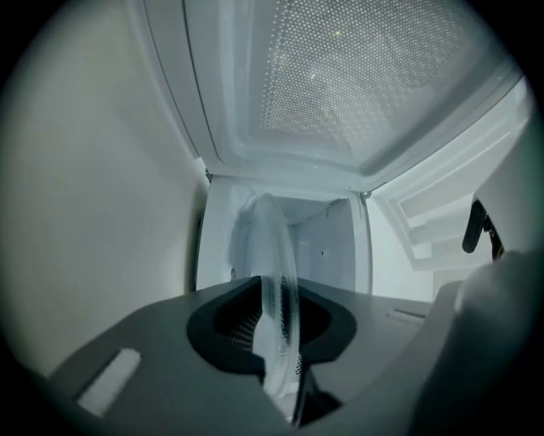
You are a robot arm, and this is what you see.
(1) the spot at (331, 229) further from lens than the spot at (183, 278)
Solution: Yes.
(2) Tell me how far into the scene the spot at (360, 160) sits, measured from the camera. Measure in inches. No need to be exact. Number only.
Solution: 5
(3) Is the spot at (263, 172) or the spot at (348, 224) the nearer one?
Solution: spot at (263, 172)
(4) From this vantage point, how far off is the spot at (255, 180) (inches)? No need to be exact. Number only.
Solution: 6
(5) Estimate the camera's range to the spot at (305, 171). Measure in inches. No need to be exact. Number only.
Solution: 5
